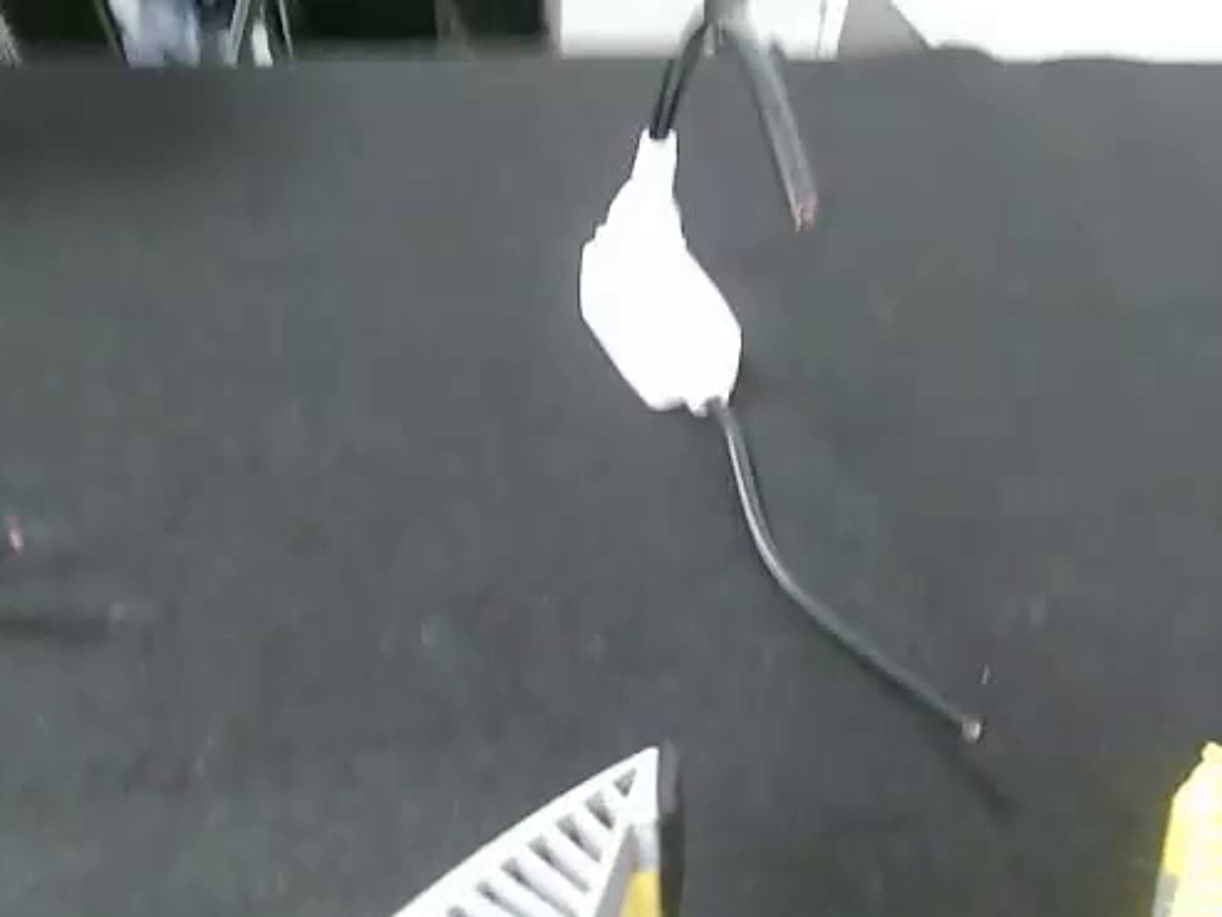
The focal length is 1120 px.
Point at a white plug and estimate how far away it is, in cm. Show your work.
Location: (655, 311)
Edges: (618, 194), (690, 407)
Apparent size = √((690 − 618)² + (407 − 194)²) = 225 px
True size ≈ 6.2 cm
Distance = focal length × true size / apparent size = 1120 × 6.2 / 225 = 30.9 cm
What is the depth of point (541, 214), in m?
0.358
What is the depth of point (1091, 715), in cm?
26.9
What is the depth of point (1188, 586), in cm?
30.0
